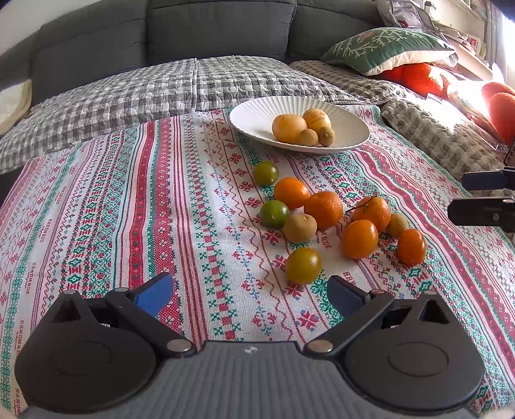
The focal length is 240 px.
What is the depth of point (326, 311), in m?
0.166
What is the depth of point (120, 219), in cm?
23.1
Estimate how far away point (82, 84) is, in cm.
66.1
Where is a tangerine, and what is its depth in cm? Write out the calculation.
Pixel: (324, 205)
Endpoints: (313, 194), (337, 223)
Size in pixels = sqrt((337 - 313)^2 + (223 - 194)^2) = 38 px
Actual size ≈ 3.4 cm
Depth = focal length * actual size / size in pixels = 240 * 3.4 / 38 = 21.5 cm
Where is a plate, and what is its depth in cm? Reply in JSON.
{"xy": [253, 117], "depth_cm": 36.1}
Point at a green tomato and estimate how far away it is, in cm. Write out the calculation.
Pixel: (274, 211)
Endpoints: (265, 226), (281, 201)
Size in pixels = sqrt((281 - 265)^2 + (226 - 201)^2) = 30 px
Actual size ≈ 2.7 cm
Depth = focal length * actual size / size in pixels = 240 * 2.7 / 30 = 21.6 cm
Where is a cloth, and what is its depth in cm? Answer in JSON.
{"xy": [97, 216], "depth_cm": 23.5}
